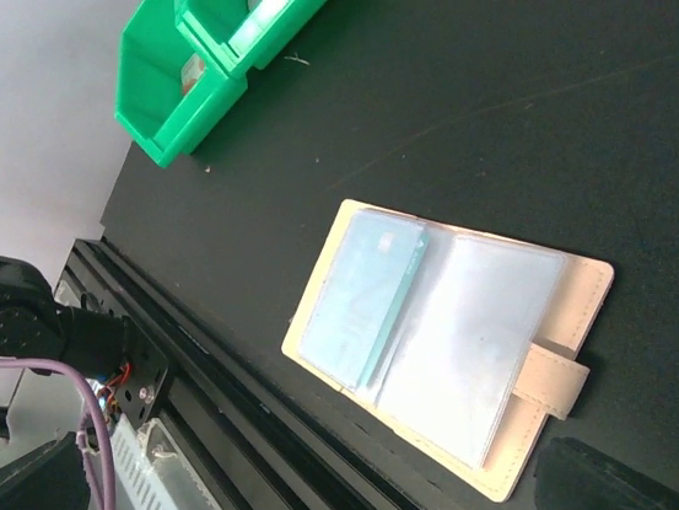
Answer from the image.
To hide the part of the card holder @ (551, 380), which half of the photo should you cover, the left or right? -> right
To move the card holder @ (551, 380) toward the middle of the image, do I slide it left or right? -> left
